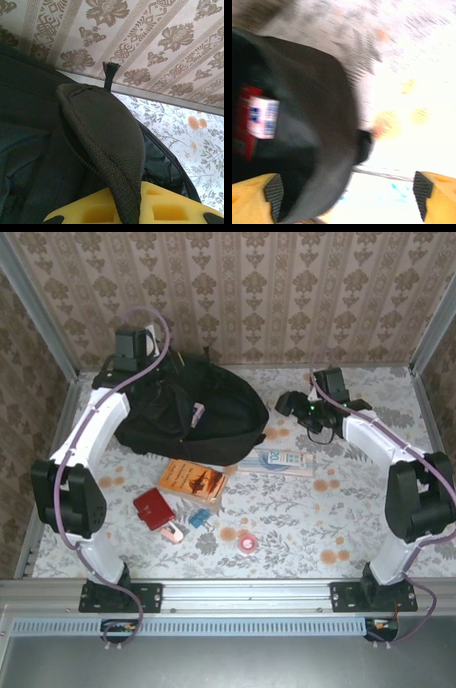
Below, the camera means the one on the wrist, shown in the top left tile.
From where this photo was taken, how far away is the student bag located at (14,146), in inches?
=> The camera is 9.2 in from the student bag located at (14,146).
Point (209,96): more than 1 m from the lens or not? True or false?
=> False
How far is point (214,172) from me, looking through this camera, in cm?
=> The depth is 50.7 cm.
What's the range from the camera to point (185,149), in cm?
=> Close to 49.5 cm.
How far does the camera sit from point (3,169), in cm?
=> I'd estimate 21.6 cm.
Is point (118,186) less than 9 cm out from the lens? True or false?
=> True
